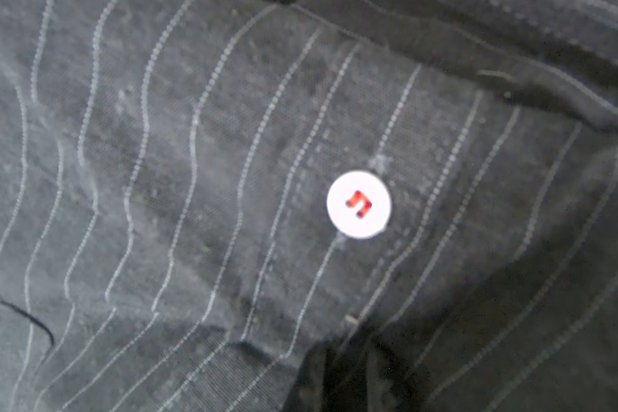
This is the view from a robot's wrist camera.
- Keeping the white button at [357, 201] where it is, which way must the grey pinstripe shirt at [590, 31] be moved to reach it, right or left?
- left
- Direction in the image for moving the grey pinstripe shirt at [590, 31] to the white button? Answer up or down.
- down
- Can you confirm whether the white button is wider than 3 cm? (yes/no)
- no
